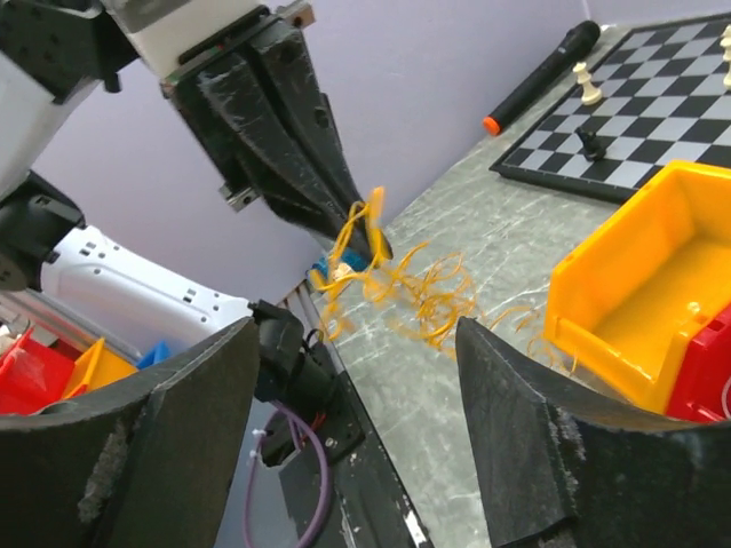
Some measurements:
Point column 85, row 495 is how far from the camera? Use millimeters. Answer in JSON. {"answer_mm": 62}
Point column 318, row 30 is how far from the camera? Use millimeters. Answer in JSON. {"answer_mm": 676}
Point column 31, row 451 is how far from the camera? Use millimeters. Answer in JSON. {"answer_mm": 51}
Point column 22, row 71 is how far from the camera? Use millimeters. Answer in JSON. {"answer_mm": 278}
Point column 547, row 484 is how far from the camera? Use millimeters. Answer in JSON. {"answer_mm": 70}
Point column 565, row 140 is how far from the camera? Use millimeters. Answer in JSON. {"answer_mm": 586}
